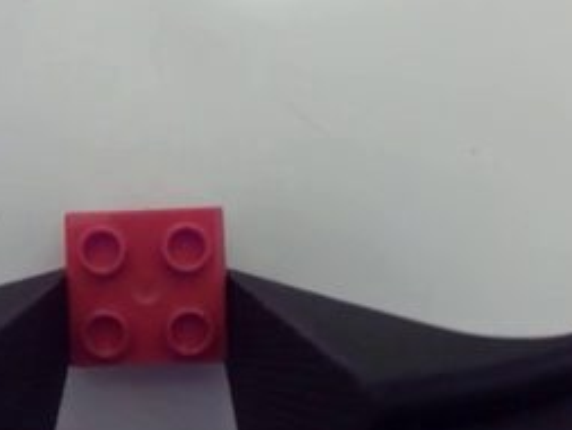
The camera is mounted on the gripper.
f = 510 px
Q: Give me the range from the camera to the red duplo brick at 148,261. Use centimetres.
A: The red duplo brick at 148,261 lies at roughly 9.1 cm from the camera.
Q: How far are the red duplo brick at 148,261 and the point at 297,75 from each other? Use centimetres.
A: The estimated distance from the point at 297,75 to the red duplo brick at 148,261 is 6.3 cm.
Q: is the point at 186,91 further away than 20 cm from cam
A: Nope
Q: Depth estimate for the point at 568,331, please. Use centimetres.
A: Measured from the camera, the point at 568,331 is 14.4 cm away.
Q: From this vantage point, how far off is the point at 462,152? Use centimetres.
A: The point at 462,152 is at a depth of 13.7 cm.
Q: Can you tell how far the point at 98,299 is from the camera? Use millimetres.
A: The distance between the lens and the point at 98,299 is 88 mm.
